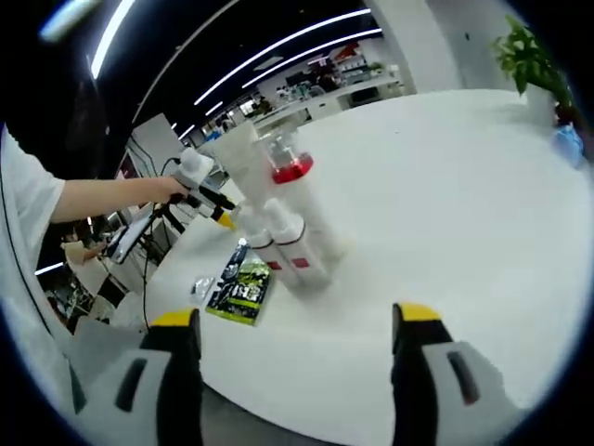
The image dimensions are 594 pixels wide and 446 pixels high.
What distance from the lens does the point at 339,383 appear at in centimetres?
12.3

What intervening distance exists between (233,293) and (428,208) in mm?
304

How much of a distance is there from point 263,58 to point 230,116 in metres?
1.918

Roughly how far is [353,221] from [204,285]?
28.5 centimetres

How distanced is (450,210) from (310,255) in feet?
0.637

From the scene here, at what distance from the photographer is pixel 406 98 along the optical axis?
69.6cm

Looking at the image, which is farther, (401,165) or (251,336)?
(401,165)

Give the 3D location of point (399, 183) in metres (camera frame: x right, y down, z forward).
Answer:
(0.171, -0.063, 0.283)

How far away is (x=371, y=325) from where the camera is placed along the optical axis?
15.3 cm

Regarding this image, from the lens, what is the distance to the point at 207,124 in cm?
455.2

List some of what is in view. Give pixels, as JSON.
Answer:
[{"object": "red band", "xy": [290, 172]}]

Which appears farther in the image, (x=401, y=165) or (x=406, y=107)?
(x=406, y=107)

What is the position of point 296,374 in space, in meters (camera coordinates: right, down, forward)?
(0.001, 0.147, 0.145)

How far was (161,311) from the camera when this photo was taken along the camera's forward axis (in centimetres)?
32.2

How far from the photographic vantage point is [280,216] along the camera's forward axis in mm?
166

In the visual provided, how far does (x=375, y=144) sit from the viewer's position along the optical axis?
1.413ft

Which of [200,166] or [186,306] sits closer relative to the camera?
[186,306]

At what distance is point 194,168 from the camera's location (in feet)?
1.155
